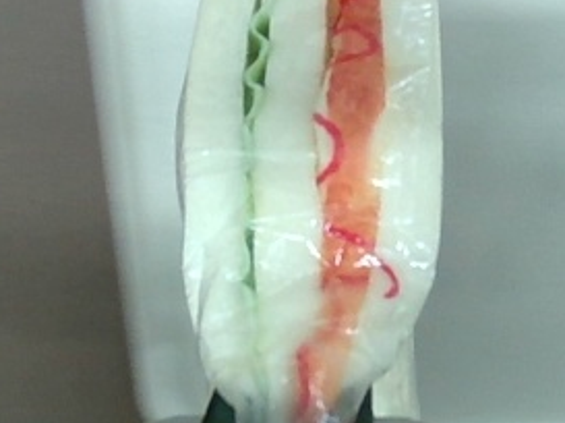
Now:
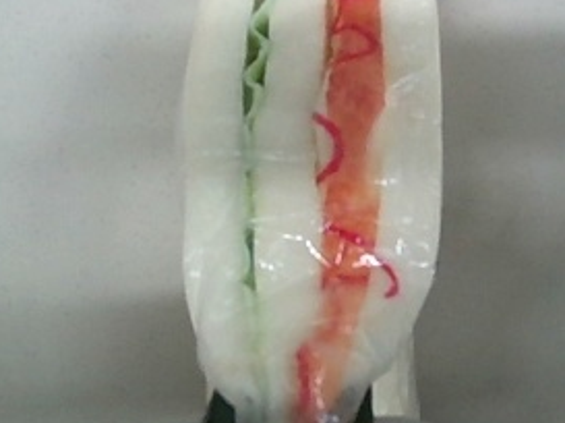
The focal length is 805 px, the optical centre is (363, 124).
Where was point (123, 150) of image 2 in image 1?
[500, 77]
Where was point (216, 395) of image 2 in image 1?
on the gripper
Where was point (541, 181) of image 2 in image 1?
out of view
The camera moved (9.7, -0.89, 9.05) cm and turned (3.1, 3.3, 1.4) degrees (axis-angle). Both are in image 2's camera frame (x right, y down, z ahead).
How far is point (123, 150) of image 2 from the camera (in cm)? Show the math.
Match in image 1: (500, 77)
Lens distortion: small
Without the rotation = (500, 77) rotated by (-3.1, -3.3, -1.4) degrees = (452, 118)
Parallax in x = 452 − 123 = 329 px
Pixels from centre = 452 − 363 = 89 px
Depth = (focal length × move right − pixels from centre × move ahead) / parallax = (805 × 9.7 − 89 × 9.05) / 329 = (7808.5 − 805.45) / 329 = 7003.05 / 329 = 21.3 cm
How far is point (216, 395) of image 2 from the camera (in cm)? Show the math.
Match in image 1: it moves with the camera, so can't triangulate
Depth ≈ 13.4 cm
